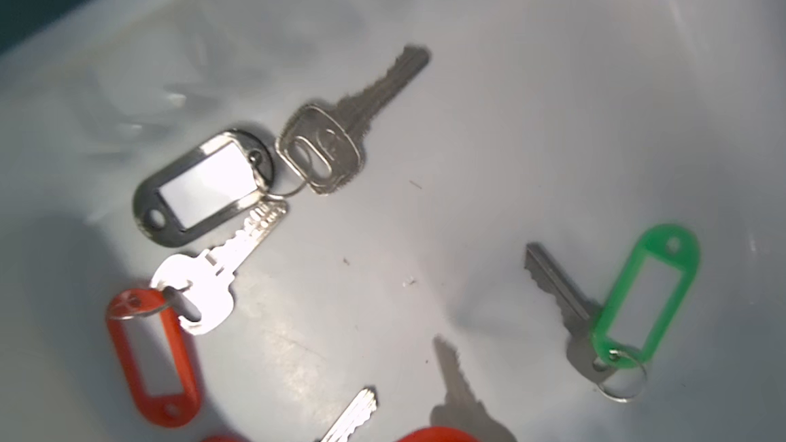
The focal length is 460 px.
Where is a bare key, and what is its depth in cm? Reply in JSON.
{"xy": [318, 143], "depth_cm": 13.5}
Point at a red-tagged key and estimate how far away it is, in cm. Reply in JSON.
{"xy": [168, 410], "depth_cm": 15.2}
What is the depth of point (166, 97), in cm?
10.5
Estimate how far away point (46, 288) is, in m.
0.13
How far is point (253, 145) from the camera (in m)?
0.13
